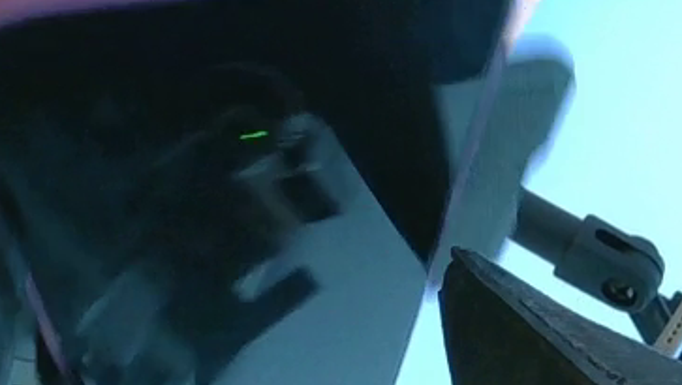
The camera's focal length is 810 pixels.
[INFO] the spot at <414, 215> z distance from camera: 12.4 centimeters
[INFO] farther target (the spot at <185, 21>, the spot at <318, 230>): The spot at <318, 230>
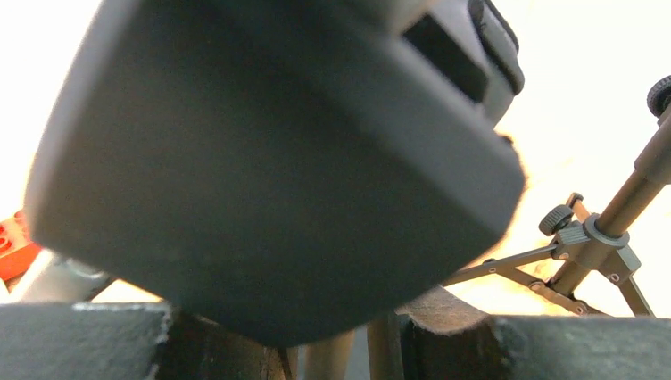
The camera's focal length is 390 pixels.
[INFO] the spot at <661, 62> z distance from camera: 36.7 centimeters
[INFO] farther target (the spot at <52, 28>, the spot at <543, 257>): The spot at <52, 28>
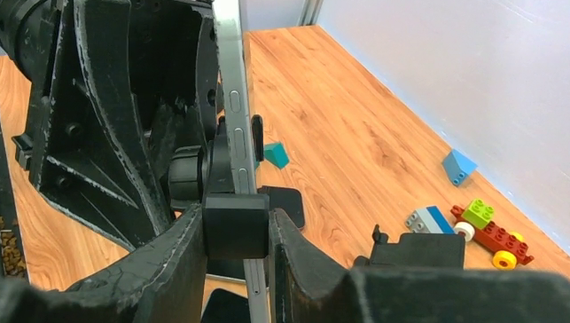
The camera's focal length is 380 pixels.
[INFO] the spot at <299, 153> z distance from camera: 62.5 centimeters
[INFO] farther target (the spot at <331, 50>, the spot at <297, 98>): The spot at <331, 50>
